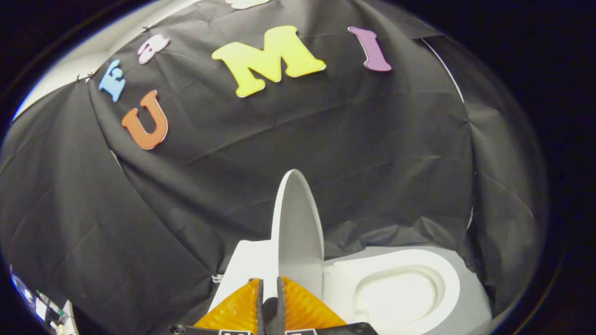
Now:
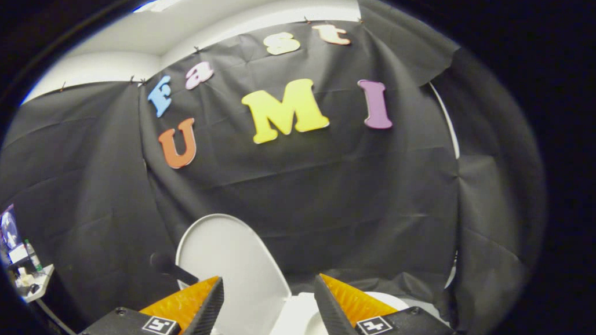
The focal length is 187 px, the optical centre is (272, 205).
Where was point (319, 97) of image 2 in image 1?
[307, 41]
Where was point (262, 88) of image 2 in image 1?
[235, 40]
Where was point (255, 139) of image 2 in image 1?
[239, 93]
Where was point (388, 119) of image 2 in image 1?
[386, 63]
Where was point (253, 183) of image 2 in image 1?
[246, 143]
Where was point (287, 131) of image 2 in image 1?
[276, 79]
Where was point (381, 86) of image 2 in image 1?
[372, 34]
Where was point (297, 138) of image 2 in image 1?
[290, 85]
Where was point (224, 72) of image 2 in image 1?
[182, 37]
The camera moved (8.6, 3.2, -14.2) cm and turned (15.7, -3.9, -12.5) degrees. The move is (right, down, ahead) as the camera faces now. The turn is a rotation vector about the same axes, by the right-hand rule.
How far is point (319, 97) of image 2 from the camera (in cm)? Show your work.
Same point in image 1: (307, 41)
Lens distortion: too large to triangulate
Depth ~ 72.2 cm
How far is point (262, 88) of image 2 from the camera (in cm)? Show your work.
Same point in image 1: (235, 40)
Lens distortion: too large to triangulate
Depth ~ 76.0 cm
